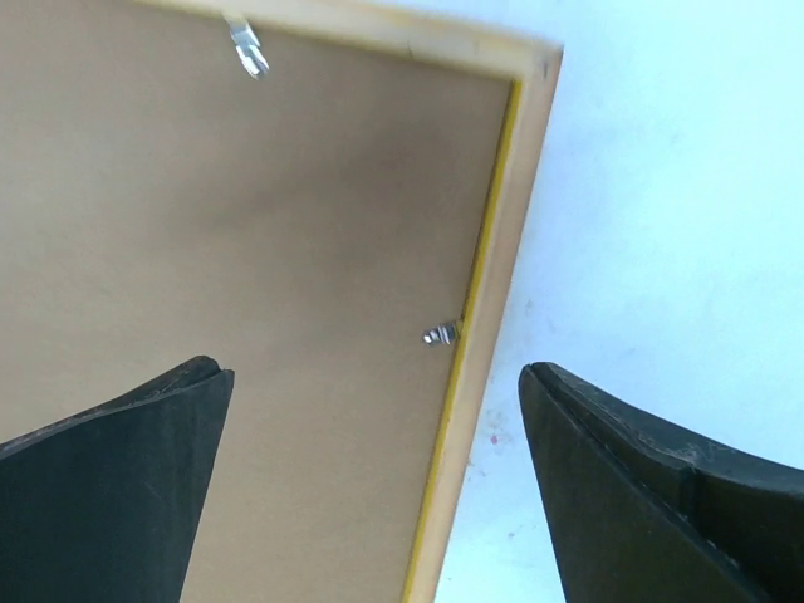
need to line the fingers up with the small shiny metal clip @ (246, 43), which way, left or right? Reply in plain English.

The lateral correction needed for the small shiny metal clip @ (246, 43) is to the left.

For alignment with the brown board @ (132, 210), what lateral step should the arm take? Reply in plain English.

Centering the tool tip on the brown board calls for a sideways translation of 0.098 meters left.

depth from camera for the brown board
Reply in plain English.

The brown board has a depth from the camera of 0.220 meters.

